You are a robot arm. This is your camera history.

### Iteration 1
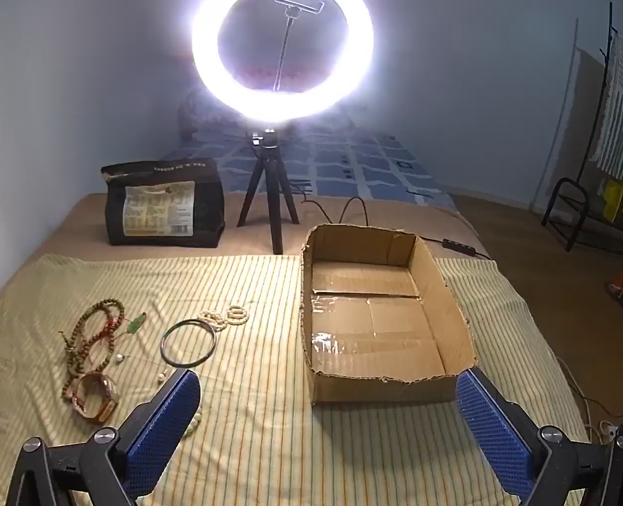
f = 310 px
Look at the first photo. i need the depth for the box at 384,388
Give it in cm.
Approx. 24.4 centimetres.

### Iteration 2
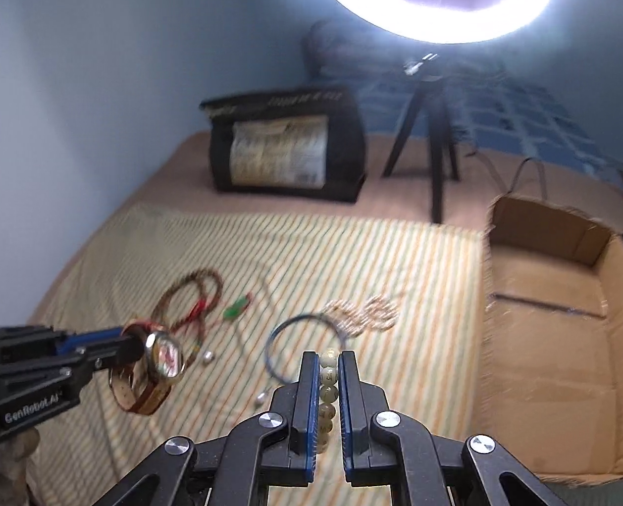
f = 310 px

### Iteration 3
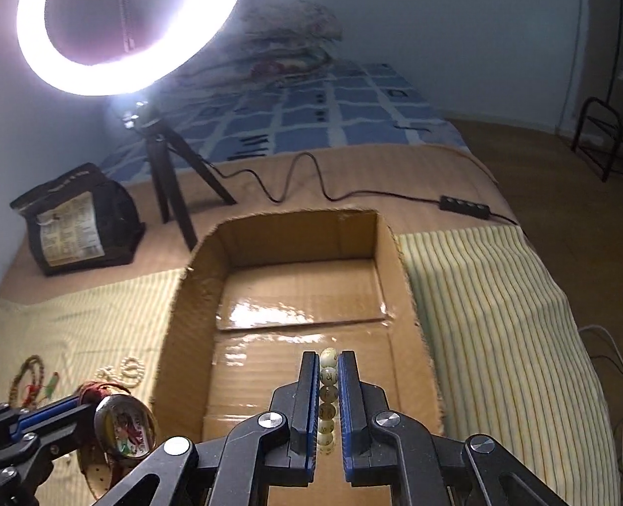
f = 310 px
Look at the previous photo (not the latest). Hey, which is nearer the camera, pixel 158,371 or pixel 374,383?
Pixel 158,371.

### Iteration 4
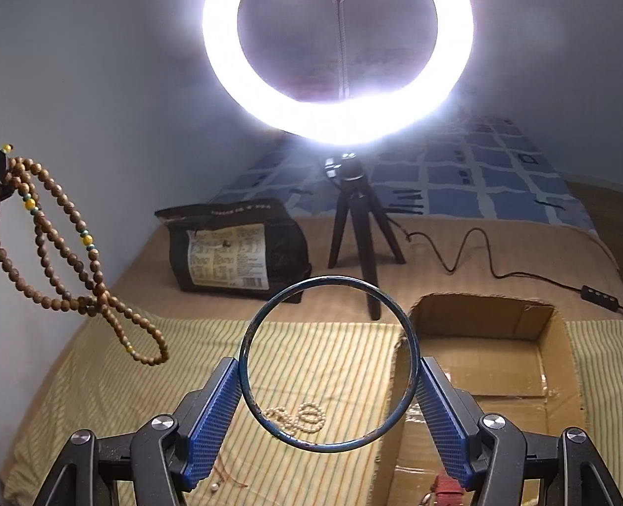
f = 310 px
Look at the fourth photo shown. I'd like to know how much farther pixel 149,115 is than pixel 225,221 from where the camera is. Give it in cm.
Approx. 21.6 centimetres.
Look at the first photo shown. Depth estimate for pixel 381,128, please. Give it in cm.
Approx. 162.3 centimetres.
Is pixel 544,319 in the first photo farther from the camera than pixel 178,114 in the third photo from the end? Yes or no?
Yes.
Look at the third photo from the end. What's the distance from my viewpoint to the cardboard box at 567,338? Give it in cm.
Approx. 20.2 centimetres.
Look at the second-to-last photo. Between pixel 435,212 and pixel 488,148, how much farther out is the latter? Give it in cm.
Approx. 79.8 centimetres.
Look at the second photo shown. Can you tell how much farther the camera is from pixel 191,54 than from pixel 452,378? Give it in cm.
Approx. 36.7 centimetres.
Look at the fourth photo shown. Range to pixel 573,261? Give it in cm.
Approx. 36.1 centimetres.
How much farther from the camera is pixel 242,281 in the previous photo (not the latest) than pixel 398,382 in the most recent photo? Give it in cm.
6.1 centimetres.
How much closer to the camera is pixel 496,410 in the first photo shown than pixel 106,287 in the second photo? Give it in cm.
28.7 centimetres.
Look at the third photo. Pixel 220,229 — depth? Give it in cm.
Approx. 28.5 centimetres.
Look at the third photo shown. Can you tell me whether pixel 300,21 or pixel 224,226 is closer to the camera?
Pixel 224,226.
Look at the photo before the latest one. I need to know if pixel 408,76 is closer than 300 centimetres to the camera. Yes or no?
Yes.
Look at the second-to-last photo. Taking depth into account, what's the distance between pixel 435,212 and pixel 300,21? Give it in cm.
Approx. 82.9 centimetres.
